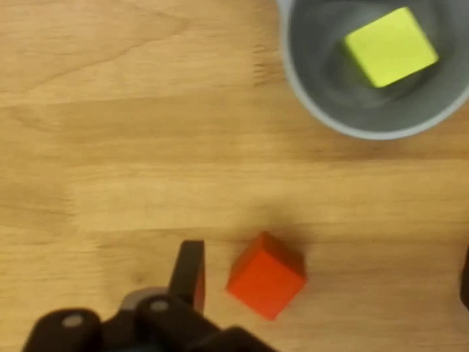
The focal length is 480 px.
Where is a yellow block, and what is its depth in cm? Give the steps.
Pixel: (392, 48)
Endpoints: (357, 65), (423, 32)
Span in the image = √((423 − 357)² + (65 − 32)²) = 74 px
True span ≈ 3.1 cm
Depth = focal length × true span ÷ span in the image = 480 × 3.1 ÷ 74 = 20.1 cm
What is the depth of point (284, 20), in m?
0.19
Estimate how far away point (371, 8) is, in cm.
24.4
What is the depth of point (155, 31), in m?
0.26
